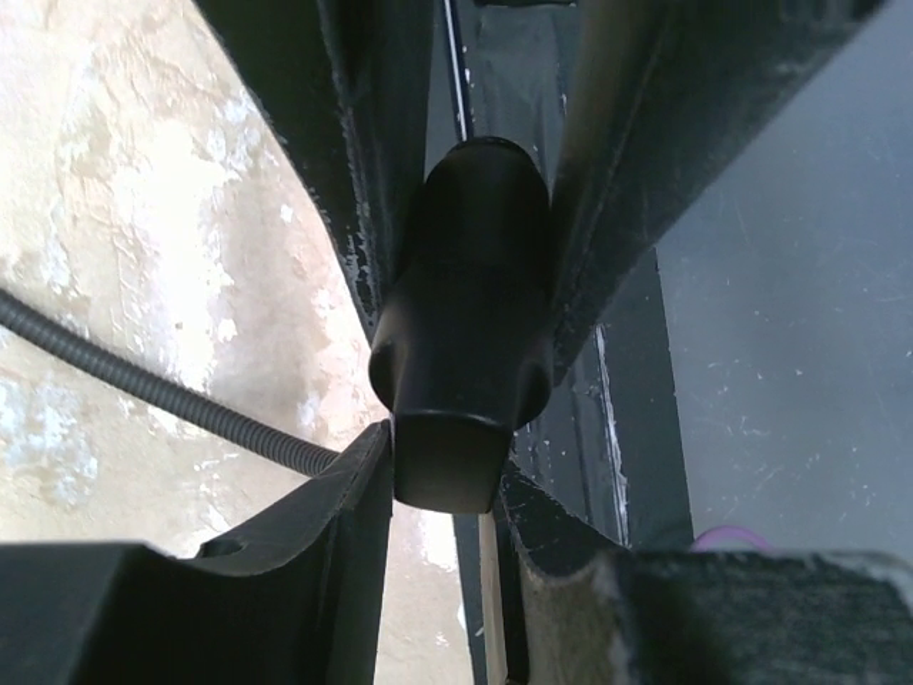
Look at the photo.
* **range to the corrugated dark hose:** 0.289m
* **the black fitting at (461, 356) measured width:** 0.024m
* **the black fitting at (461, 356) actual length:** 0.060m
